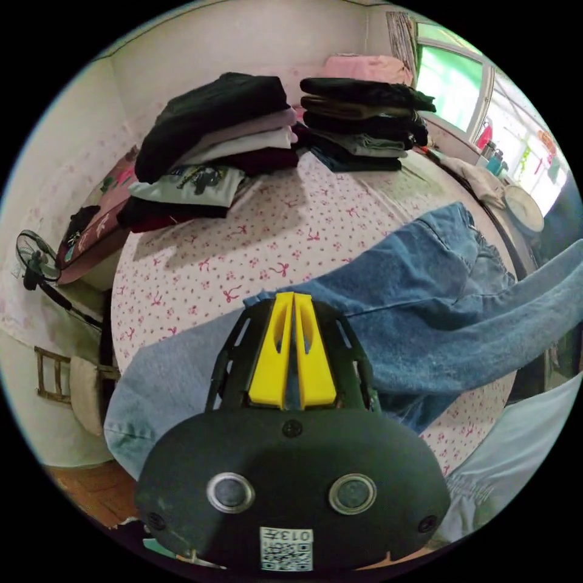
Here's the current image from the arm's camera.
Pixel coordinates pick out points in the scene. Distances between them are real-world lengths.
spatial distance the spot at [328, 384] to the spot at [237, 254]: 0.293m
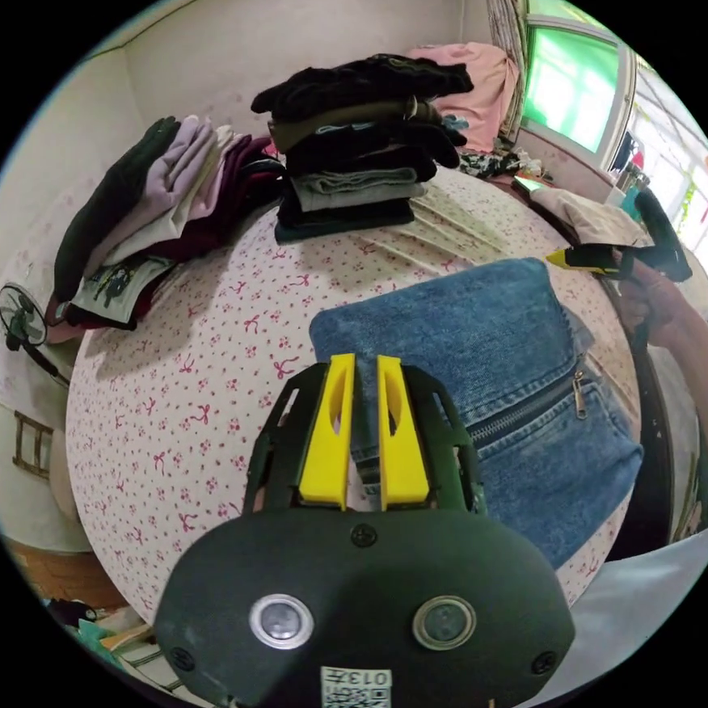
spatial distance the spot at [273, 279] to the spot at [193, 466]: 0.303m
